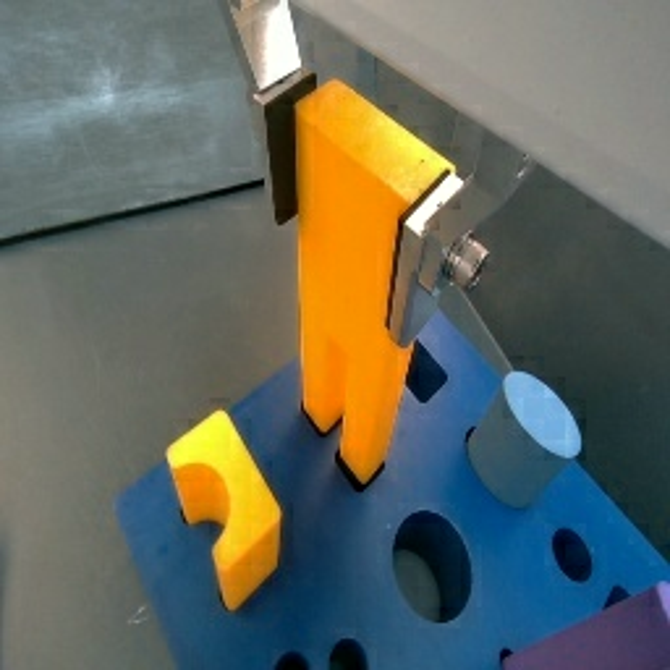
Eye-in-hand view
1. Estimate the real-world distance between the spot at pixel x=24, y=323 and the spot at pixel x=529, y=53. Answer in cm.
36.9 cm.
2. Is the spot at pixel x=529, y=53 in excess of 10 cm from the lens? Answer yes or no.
No.
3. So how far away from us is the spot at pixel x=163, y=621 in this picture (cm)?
18.9 cm.
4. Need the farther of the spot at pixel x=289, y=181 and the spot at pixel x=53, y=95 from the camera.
The spot at pixel x=53, y=95.
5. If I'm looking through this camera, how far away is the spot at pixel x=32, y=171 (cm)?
34.9 cm.
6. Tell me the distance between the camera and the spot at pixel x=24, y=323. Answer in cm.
31.6 cm.
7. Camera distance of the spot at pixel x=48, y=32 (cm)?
35.1 cm.
